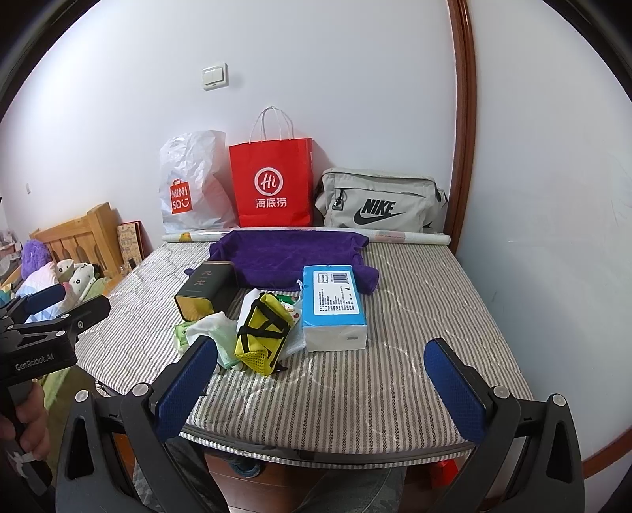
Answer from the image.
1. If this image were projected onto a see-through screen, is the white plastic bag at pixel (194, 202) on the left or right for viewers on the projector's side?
left
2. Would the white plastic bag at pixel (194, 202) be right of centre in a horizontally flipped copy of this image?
yes
